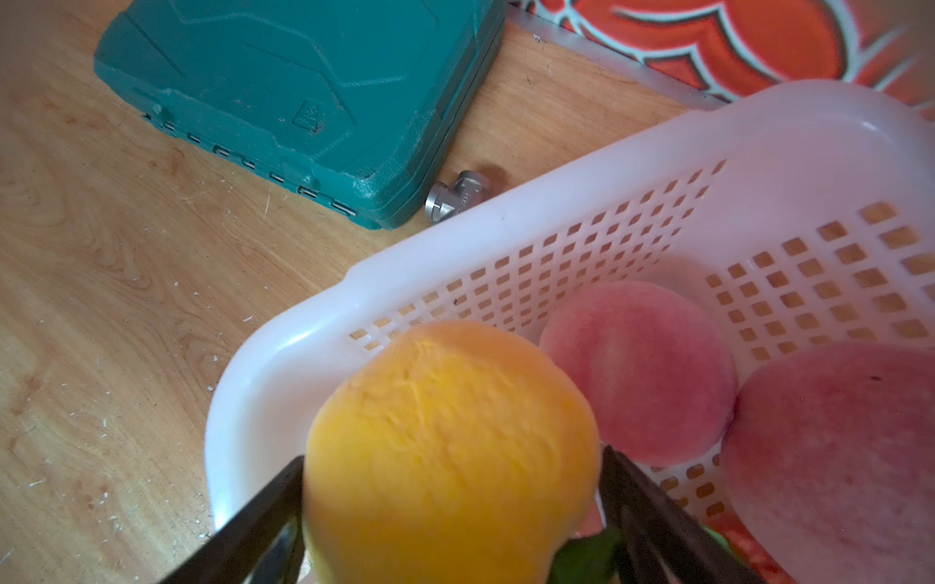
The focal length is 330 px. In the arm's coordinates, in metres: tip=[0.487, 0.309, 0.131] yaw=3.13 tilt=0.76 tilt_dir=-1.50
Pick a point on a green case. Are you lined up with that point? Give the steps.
Green case: at (303, 91)
Where the gripper would land if lowered straight down: (459, 472)
Offset right in the picture ≈ -0.101 m
Offset up in the picture ≈ 0.185 m
Picture right, in the arm's axes = (cos(yaw), sin(yaw)) = (cos(3.13), sin(3.13)) = (-1.000, 0.012)
Picture up, in the arm's axes = (-sin(yaw), cos(yaw)) = (-0.012, -1.000)
Move = offset right × picture right + offset up × picture up = -0.101 × (-1.000, 0.012) + 0.185 × (-0.012, -1.000) = (0.099, -0.186) m
Goal = tip + move = (0.487, 0.309) + (0.099, -0.186) = (0.586, 0.123) m
Distance to move = √(0.099² + (-0.186)²) = 0.211 m
Lined up (within 0.02 m)? 0.211 ≥ 0.02, so no
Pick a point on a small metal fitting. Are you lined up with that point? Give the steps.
Small metal fitting: at (456, 197)
Where the gripper would land if lowered straight down: (459, 472)
Offset right in the picture ≈ -0.011 m
Offset up in the picture ≈ 0.137 m
Picture right, in the arm's axes = (cos(yaw), sin(yaw)) = (cos(3.13), sin(3.13)) = (-1.000, 0.012)
Picture up, in the arm's axes = (-sin(yaw), cos(yaw)) = (-0.012, -1.000)
Move = offset right × picture right + offset up × picture up = -0.011 × (-1.000, 0.012) + 0.137 × (-0.012, -1.000) = (0.009, -0.137) m
Goal = tip + move = (0.487, 0.309) + (0.009, -0.137) = (0.496, 0.172) m
Distance to move = √(0.009² + (-0.137)²) = 0.137 m
Lined up (within 0.02 m)? 0.137 ≥ 0.02, so no
